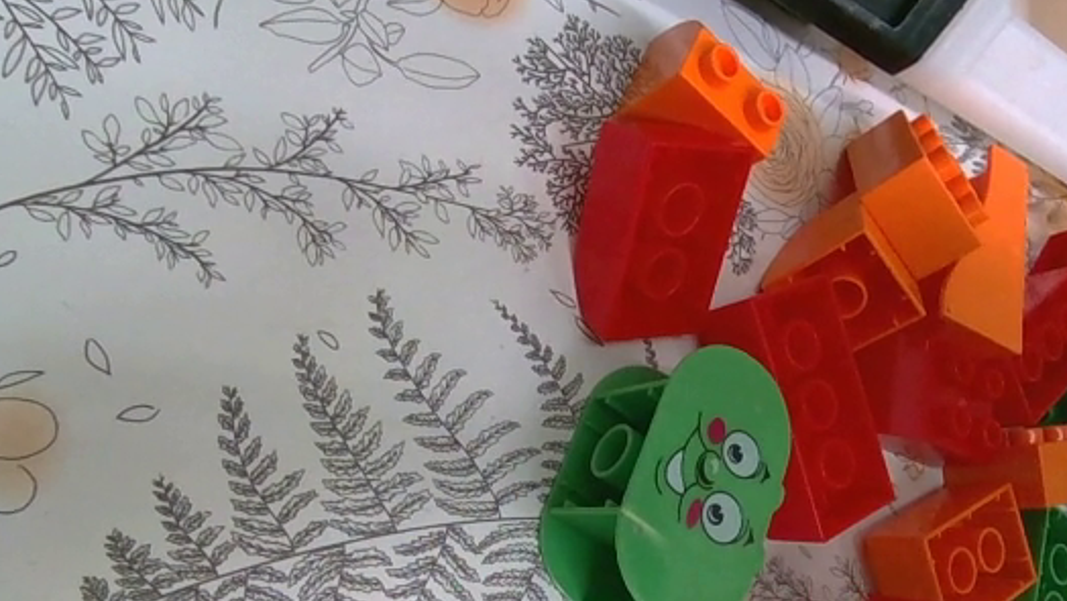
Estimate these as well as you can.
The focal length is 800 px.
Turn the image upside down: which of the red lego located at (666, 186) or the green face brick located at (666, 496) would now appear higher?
The green face brick.
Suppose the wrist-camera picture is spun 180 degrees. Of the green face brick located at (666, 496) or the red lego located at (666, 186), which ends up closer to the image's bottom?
The red lego.
